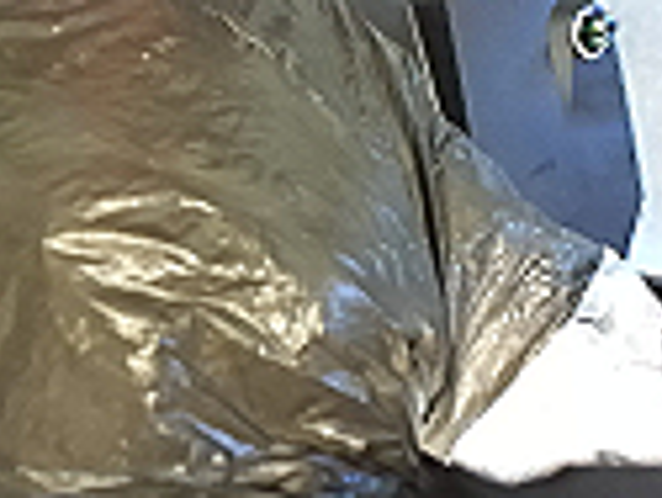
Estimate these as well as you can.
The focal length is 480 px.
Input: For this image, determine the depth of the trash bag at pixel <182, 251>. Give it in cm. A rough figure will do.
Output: 12 centimeters
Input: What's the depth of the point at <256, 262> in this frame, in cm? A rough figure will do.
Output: 12 centimeters
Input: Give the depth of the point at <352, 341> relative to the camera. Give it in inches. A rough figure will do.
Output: 5 inches
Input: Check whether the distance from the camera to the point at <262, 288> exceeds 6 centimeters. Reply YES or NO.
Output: YES
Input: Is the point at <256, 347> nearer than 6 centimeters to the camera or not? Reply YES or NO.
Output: NO
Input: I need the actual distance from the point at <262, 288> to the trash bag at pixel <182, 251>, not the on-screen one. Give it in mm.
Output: 23 millimeters
